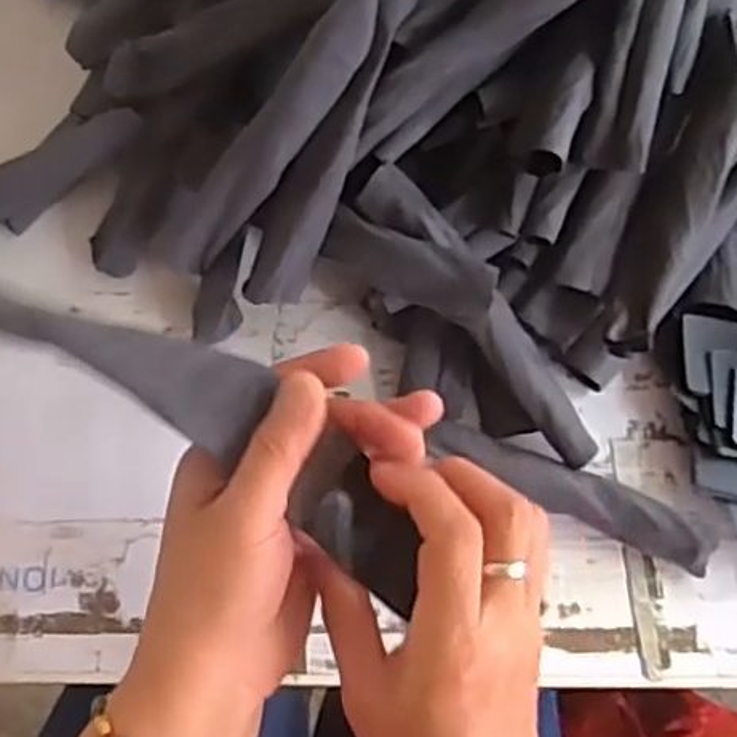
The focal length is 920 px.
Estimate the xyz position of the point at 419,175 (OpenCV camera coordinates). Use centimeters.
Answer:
(2.7, -11.0, 52.0)

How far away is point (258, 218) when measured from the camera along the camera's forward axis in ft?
1.62

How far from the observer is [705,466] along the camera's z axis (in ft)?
1.75

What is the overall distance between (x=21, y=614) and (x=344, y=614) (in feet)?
0.65

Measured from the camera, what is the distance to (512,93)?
47.9 centimetres

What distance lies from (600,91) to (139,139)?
246mm

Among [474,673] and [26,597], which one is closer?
[474,673]

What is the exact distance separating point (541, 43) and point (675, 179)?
98mm

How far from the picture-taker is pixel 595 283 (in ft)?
1.68

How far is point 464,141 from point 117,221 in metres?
0.20

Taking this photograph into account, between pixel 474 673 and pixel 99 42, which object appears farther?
pixel 99 42

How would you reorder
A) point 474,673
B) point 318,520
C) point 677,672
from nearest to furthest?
point 474,673 < point 318,520 < point 677,672

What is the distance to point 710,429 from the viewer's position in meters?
0.53

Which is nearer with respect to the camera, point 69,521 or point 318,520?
point 318,520

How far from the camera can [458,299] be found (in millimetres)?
471

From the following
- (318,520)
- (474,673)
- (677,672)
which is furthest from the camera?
(677,672)

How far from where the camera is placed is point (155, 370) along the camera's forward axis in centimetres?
35.6

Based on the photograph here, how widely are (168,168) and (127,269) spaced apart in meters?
0.07

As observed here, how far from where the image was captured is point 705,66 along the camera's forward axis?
0.48 m

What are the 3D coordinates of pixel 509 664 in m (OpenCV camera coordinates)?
(0.048, 0.105, 0.349)

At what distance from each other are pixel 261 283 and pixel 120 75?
0.14m

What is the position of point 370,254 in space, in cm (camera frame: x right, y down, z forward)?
(-0.1, -5.9, 47.4)

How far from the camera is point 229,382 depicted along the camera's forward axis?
0.36 meters
